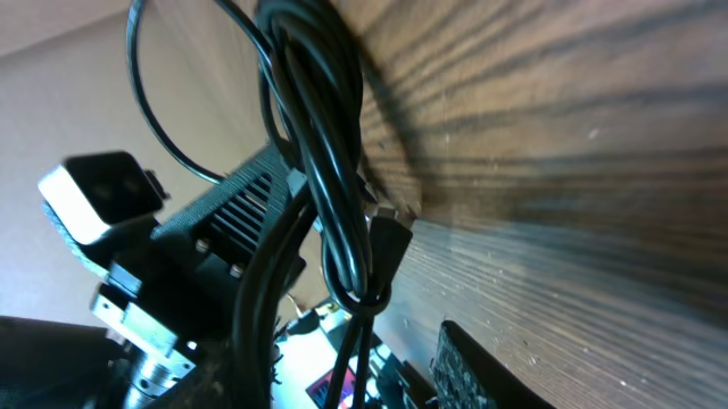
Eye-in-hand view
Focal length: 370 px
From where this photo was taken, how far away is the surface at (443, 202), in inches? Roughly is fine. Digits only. 5
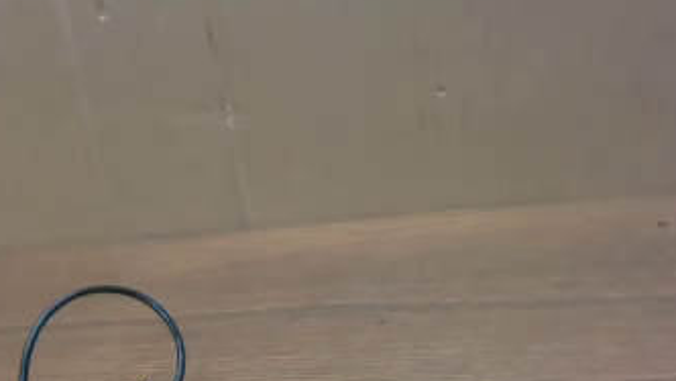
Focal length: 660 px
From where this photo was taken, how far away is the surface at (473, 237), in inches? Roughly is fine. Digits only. 23
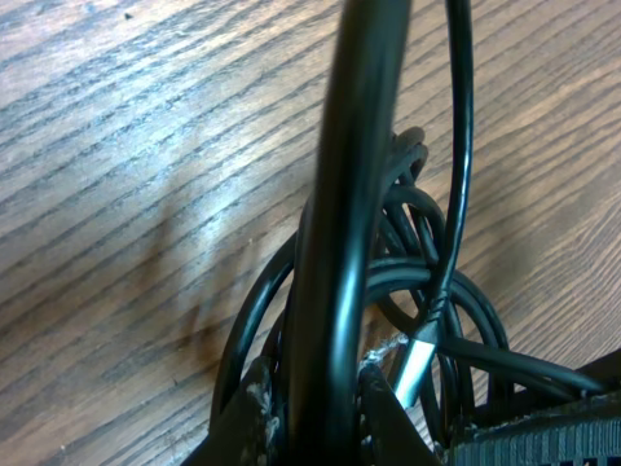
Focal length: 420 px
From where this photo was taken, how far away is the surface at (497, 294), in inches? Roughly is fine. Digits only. 8
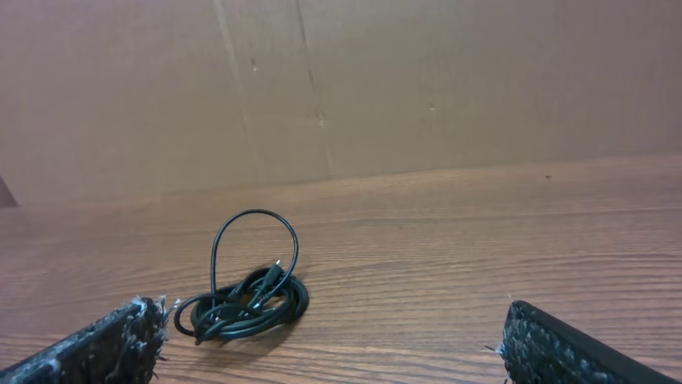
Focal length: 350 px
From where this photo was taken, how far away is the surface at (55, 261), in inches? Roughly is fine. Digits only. 22
